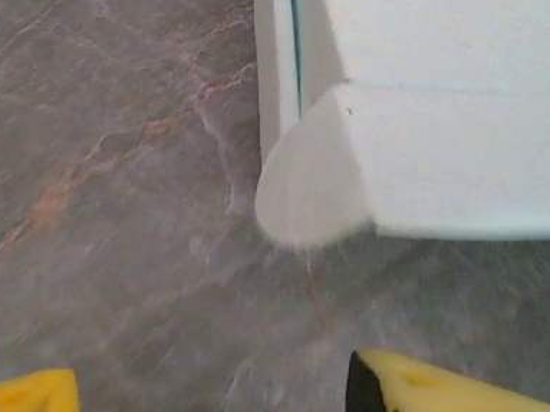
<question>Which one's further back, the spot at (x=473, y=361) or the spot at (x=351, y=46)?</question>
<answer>the spot at (x=473, y=361)</answer>
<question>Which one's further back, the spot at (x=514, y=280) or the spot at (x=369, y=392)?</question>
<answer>the spot at (x=514, y=280)</answer>
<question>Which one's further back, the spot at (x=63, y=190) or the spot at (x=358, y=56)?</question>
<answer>the spot at (x=63, y=190)</answer>
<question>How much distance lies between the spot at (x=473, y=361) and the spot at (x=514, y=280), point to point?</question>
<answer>3.2 centimetres</answer>
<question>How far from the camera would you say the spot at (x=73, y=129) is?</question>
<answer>19.0 centimetres</answer>
